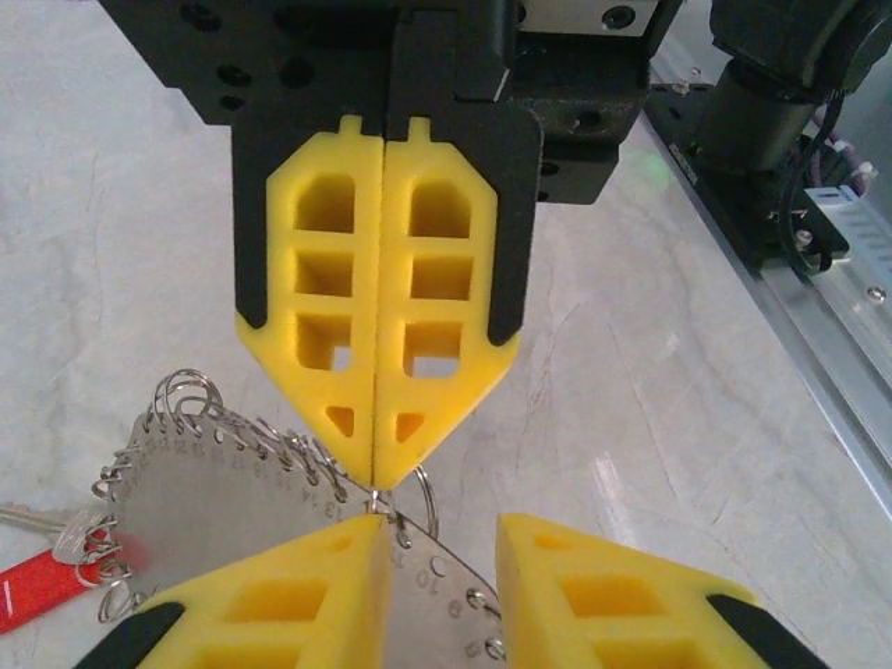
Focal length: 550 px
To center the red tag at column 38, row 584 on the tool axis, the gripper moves 6 inches left and 4 inches down.
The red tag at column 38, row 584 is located 7 inches from the end effector's fingertips.
